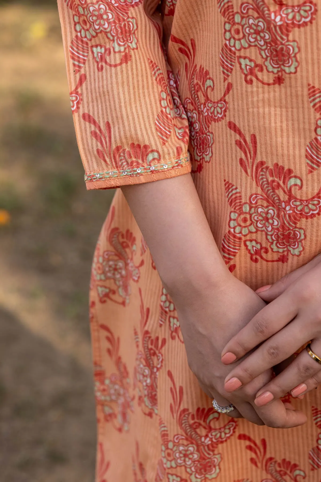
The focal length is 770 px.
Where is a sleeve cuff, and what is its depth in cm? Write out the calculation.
Location: (137, 175)
Endpoints: (85, 183), (190, 166)
Apparent span = sqrt((190 - 85)^2 + (183 - 166)^2) = 106 px
Physical span ≈ 13.0 cm
Distance = focal length * physical span / apparent span = 770 * 13.0 / 106 = 94.4 cm
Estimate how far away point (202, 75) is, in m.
0.951
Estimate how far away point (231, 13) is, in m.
0.894
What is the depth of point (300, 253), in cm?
92.7
